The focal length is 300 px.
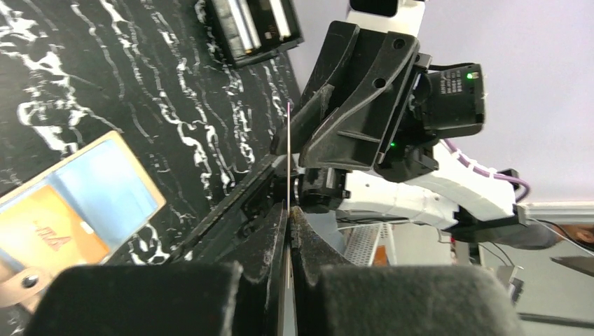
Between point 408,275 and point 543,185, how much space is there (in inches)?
33.56

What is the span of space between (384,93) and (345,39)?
5.5 centimetres

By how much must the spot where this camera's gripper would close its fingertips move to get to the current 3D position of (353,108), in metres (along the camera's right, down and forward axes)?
(0.041, -0.056, 0.038)

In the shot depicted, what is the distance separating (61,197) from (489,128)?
29.37 inches

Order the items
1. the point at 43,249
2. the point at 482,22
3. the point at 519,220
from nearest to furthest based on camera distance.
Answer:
1. the point at 43,249
2. the point at 519,220
3. the point at 482,22

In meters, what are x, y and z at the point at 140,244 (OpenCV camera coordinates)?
(-0.173, 0.084, 0.344)

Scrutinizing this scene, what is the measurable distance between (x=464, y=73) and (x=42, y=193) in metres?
0.380

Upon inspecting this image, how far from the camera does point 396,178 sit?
0.362 m

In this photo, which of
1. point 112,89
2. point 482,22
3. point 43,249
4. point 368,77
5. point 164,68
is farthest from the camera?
point 482,22

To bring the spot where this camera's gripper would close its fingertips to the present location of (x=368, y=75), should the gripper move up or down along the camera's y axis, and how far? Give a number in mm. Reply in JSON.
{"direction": "up", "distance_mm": 80}

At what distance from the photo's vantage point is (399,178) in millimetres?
360

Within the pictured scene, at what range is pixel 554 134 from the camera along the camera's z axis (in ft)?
2.008

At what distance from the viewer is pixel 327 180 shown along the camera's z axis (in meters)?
0.505

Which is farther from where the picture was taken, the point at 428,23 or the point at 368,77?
the point at 428,23

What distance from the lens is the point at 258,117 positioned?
573 millimetres

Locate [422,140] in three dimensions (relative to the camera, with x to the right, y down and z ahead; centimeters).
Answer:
(13.6, -3.2, 31.4)

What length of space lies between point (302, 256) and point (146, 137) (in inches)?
13.31

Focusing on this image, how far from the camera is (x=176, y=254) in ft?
1.271

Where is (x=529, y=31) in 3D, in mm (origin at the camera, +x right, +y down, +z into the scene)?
(427, -249, 535)

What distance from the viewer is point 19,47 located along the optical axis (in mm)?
261

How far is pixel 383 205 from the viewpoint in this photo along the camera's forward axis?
1.652ft

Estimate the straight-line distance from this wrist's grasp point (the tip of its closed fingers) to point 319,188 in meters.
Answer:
0.358

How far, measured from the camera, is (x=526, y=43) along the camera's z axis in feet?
1.789

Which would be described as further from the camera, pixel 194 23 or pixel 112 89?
pixel 194 23

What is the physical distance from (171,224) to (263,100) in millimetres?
304

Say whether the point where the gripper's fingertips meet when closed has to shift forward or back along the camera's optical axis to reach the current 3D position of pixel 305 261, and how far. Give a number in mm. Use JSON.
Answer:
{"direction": "back", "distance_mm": 73}

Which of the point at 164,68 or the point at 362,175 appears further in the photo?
the point at 362,175
